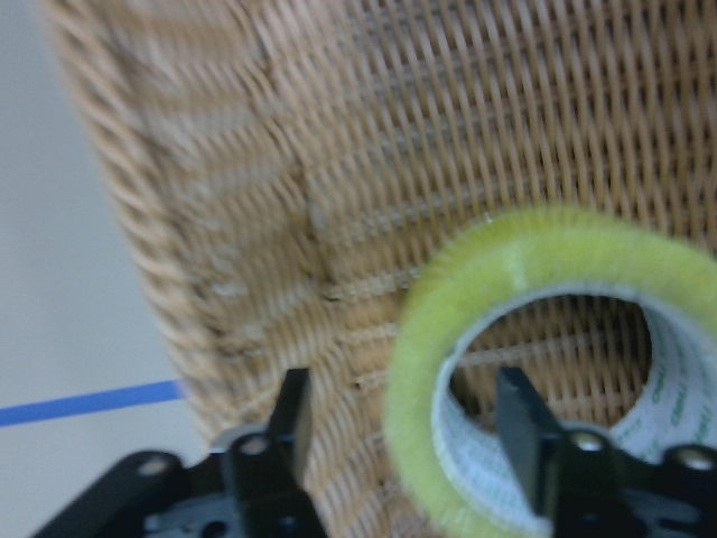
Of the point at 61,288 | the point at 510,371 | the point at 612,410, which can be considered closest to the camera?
the point at 510,371

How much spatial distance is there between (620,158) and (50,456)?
1.017 ft

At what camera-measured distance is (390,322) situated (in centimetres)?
21.1

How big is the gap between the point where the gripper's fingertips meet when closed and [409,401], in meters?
0.005

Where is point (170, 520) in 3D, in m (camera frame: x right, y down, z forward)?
(-0.037, 0.047, 0.097)

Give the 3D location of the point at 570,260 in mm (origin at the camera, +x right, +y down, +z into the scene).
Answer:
(56, -2, 144)

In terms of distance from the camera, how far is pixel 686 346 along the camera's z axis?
168 millimetres

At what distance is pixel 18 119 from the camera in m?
0.232

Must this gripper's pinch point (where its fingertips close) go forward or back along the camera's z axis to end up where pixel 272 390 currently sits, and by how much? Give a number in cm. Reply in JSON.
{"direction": "forward", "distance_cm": 2.1}

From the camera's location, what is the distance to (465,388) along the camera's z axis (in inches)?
8.50

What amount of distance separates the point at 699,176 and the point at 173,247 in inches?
6.87

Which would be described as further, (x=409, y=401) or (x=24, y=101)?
(x=24, y=101)

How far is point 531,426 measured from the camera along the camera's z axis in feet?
0.392

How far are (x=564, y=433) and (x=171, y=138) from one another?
0.129 meters

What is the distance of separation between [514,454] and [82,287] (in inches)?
8.35

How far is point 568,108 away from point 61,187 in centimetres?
21.7

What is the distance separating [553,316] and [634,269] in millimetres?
63

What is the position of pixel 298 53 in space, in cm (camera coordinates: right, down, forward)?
(-2.5, -7.6, 18.7)

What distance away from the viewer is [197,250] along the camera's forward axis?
156mm

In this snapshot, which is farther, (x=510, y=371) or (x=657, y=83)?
(x=657, y=83)

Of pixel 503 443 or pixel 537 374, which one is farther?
pixel 537 374

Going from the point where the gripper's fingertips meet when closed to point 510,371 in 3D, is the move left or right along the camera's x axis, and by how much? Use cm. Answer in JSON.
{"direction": "right", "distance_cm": 2.8}

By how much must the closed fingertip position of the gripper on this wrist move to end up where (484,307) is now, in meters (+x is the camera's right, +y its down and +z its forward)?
(0.022, -0.027, -0.008)

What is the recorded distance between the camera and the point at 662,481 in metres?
0.101

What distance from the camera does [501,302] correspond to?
0.490 ft

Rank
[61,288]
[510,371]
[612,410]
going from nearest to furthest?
1. [510,371]
2. [612,410]
3. [61,288]

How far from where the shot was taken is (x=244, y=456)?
104 millimetres
